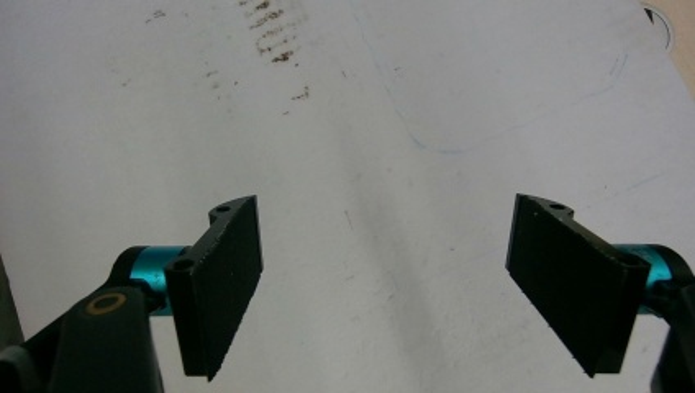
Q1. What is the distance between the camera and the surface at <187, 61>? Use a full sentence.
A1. The surface at <187, 61> lies at roughly 26.6 cm from the camera.

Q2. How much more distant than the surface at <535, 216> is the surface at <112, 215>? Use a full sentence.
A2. The difference in camera distance, the surface at <112, 215> minus the surface at <535, 216>, is 16.1 cm.

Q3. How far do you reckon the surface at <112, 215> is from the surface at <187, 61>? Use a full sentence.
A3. A straight line from the surface at <112, 215> to the surface at <187, 61> would be 12.5 cm long.

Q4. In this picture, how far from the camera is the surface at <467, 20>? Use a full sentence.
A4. Relative to the camera, the surface at <467, 20> sits at a depth of 26.8 cm.

